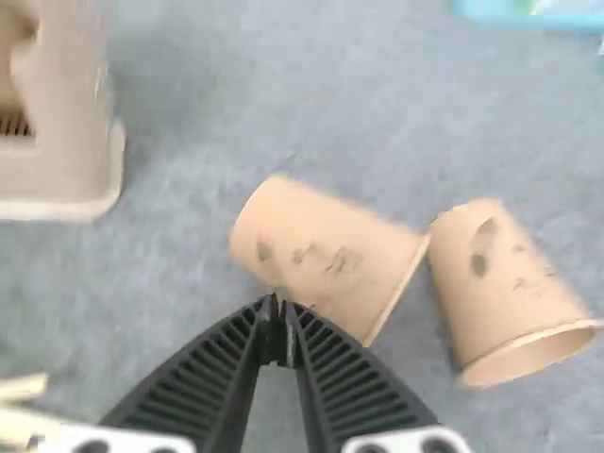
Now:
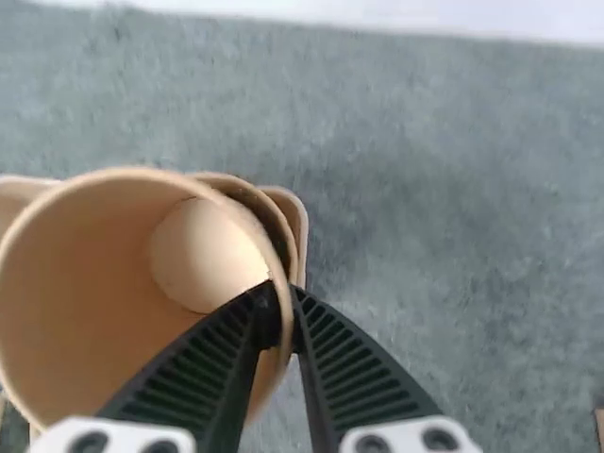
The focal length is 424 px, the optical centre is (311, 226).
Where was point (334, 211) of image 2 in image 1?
[147, 79]
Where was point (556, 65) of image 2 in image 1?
out of view
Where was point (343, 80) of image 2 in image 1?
out of view
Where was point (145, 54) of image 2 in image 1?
out of view
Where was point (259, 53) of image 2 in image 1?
out of view
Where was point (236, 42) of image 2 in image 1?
out of view
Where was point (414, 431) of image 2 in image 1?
on the gripper
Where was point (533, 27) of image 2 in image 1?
out of view
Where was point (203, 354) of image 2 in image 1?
on the gripper
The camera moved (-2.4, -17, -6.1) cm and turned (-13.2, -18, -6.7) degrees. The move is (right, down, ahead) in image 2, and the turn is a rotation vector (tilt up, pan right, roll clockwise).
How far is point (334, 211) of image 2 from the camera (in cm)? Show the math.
Same point in image 1: (147, 79)
Lens distortion: small
With the camera's turn undone = (147, 79) rotated by (13.2, 18, 6.7) degrees = (302, -40)
Disparity in y = -40 - 211 = -251 px
Pixels from centre = -40 - 226 = -266 px
Depth = (focal length · move down - pixels from centre · move ahead) / disparity = (424 · (-17) - (-266) · (-6.1)) / (-251) = (-7208 - 1622.6) / (-251) = -8830.6 / (-251) = 35.2 cm
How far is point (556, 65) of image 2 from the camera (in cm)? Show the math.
Same point in image 1: out of view, so can't triangulate
Depth ≈ 38.9 cm
